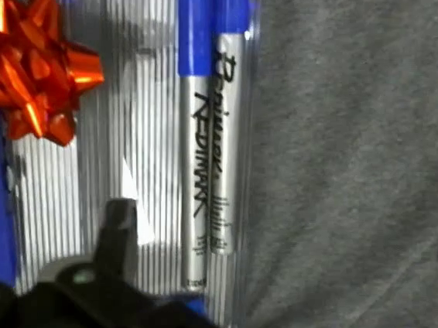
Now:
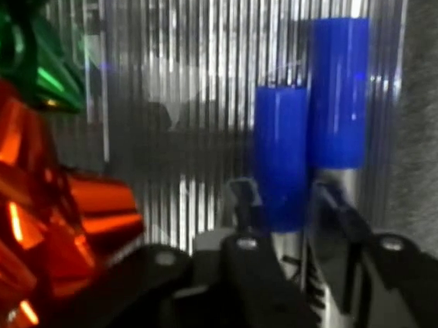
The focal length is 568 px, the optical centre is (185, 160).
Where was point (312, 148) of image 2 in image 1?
[215, 21]
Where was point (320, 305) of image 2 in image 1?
[220, 128]
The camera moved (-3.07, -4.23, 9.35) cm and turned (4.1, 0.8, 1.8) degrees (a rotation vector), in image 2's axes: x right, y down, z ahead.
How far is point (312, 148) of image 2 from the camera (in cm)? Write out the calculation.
In image 1: (215, 21)
Lens distortion: small
Without the rotation = (215, 21) rotated by (-4.1, -0.8, -1.8) degrees = (203, 63)
Shift in x = 203 - 312 = -109 px
Pixels from centre = 203 - 185 = 18 px
Depth = (focal length * move right - pixels from centre * move ahead) / shift = (568 * (-3.07) - 18 * 9.35) / (-109) = (-1743.76 - 168.3) / (-109) = -1912.06 / (-109) = 17.5 cm
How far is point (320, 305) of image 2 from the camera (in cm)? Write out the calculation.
In image 1: (220, 128)
Lens distortion: small
Without the rotation = (220, 128) rotated by (-4.1, -0.8, -1.8) degrees = (212, 168)
Shift in y = 168 - 305 = -137 px
Pixels from centre = 168 - 160 = 8 px
Depth = (focal length * move down - pixels from centre * move ahead) / shift = (568 * (-4.23) - 8 * 9.35) / (-137) = (-2402.64 - 74.8) / (-137) = -2477.44 / (-137) = 18.1 cm
